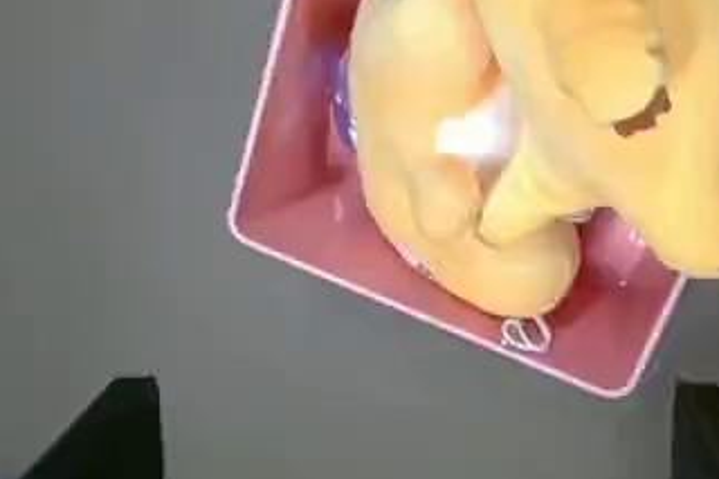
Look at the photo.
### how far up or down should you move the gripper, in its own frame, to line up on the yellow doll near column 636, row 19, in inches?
up: 2.5 in

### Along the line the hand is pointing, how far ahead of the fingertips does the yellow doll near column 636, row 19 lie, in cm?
15.0 cm

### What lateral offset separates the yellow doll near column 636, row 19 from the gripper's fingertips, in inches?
right: 2.5 in

